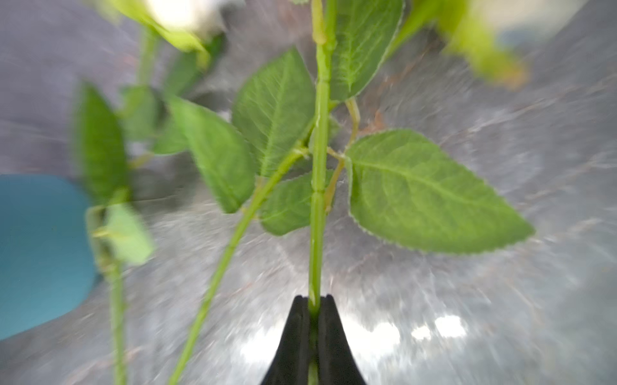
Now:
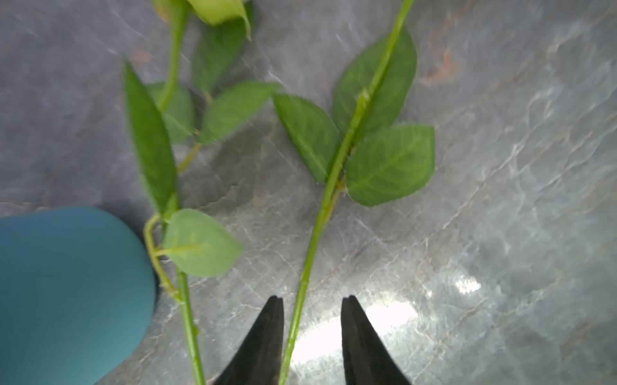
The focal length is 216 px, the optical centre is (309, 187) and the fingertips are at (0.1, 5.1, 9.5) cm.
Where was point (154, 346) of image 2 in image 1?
[94, 310]
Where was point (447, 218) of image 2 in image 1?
[353, 262]
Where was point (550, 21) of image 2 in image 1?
[476, 104]
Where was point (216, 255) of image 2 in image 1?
[138, 248]
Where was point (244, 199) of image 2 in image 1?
[187, 202]
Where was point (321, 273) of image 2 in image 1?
[238, 284]
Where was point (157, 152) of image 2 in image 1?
[108, 153]
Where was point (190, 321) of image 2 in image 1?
[118, 298]
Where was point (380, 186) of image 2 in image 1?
[292, 219]
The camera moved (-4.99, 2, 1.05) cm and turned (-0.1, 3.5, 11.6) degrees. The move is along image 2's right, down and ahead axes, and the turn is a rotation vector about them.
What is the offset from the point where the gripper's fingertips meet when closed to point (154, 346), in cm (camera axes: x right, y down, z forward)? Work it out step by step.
Match in image 1: (94, 310)
Lens distortion: small
Without the rotation = (94, 310) rotated by (0.1, -3.5, -11.6) degrees = (98, 362)
Parallax in x = 98 − 154 = -56 px
Pixels from centre = 98 − 309 = -211 px
Depth = (focal length × move right − pixels from centre × move ahead) / parallax = (216 × (-4.99) − (-211) × 1.05) / (-56) = (-1077.84 − (-221.55)) / (-56) = -856.29 / (-56) = 15.3 cm
Right of the camera ≈ -11.0 cm
Down from the camera ≈ 10.6 cm
Offset = (right, down, depth) − fingertips = (-11.0, 10.6, 15.3) − (0.1, 5.1, 9.5) = (-11.1, 5.5, 5.8) cm
Would closing now pinch that exact spot? no
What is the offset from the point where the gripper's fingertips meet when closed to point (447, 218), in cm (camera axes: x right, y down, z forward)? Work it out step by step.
Match in image 1: (353, 262)
Lens distortion: small
Without the rotation = (353, 262) rotated by (0.1, -3.5, -11.6) degrees = (353, 252)
Parallax in x = 353 − 447 = -94 px
Pixels from centre = 353 − 309 = 44 px
Depth = (focal length × move right − pixels from centre × move ahead) / parallax = (216 × (-4.99) − 44 × 1.05) / (-94) = (-1077.84 − 46.2) / (-94) = -1124.04 / (-94) = 12.0 cm
Right of the camera = (x − centre x) × depth / focal length = (447 − 309) × 12.0 / 216 = 7.7 cm
Down from the camera = (y − centre y) × depth / focal length = (218 − 187) × 12.0 / 216 = 1.7 cm
Offset = (right, down, depth) − fingertips = (7.7, 1.7, 12.0) − (0.1, 5.1, 9.5) = (7.6, -3.4, 2.5) cm
Would closing now pinch that exact spot? no
